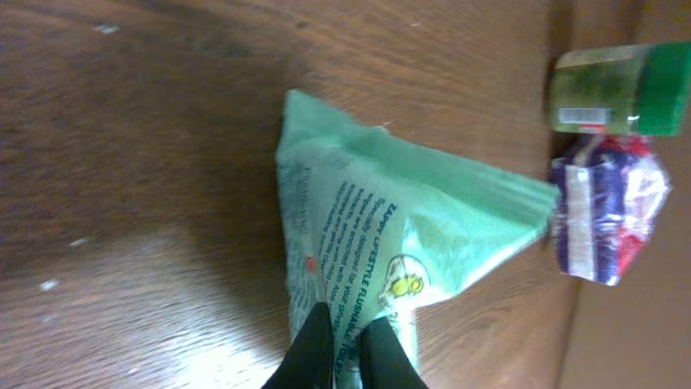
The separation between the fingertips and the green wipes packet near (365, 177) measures 39 millimeters.
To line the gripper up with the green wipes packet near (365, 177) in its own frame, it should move 6 millimeters to the right and 37 millimeters up.
